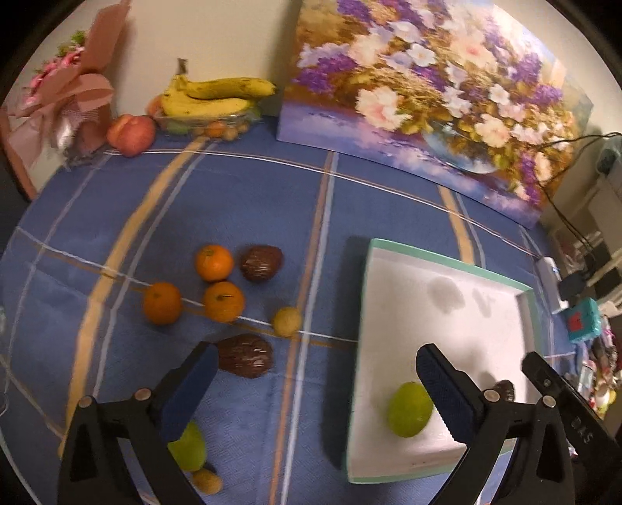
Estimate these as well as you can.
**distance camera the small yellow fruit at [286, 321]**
20.0 cm.

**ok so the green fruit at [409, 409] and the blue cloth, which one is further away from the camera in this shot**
The blue cloth.

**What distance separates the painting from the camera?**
26.3 cm.

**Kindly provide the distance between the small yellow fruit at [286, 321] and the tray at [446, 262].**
19.8 cm.

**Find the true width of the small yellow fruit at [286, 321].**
2.8 cm.

